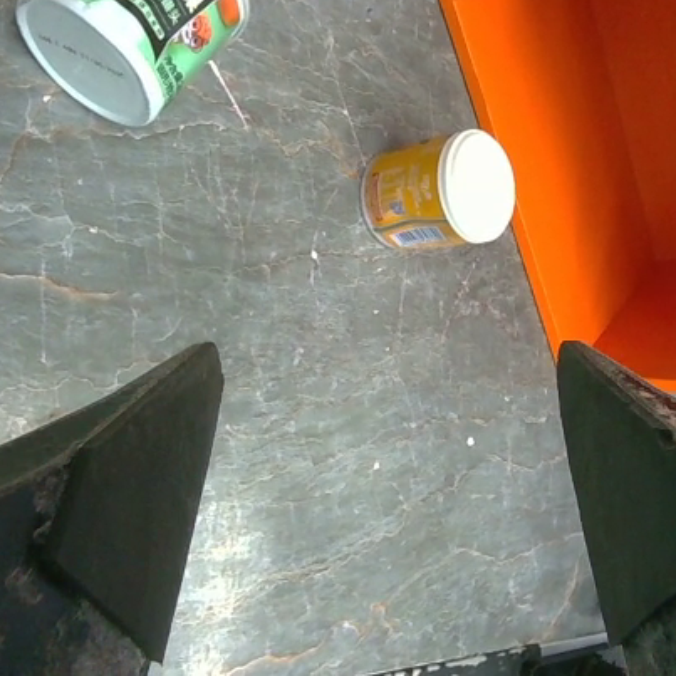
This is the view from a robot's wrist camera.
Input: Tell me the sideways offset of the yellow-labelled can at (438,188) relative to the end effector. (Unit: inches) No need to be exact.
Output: 1 in to the right
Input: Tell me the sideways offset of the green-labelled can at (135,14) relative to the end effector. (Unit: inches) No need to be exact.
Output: 4 in to the left
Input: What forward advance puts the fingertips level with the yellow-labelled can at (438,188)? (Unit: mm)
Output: 190 mm
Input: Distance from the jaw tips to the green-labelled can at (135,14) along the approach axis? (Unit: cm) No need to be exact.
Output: 15 cm
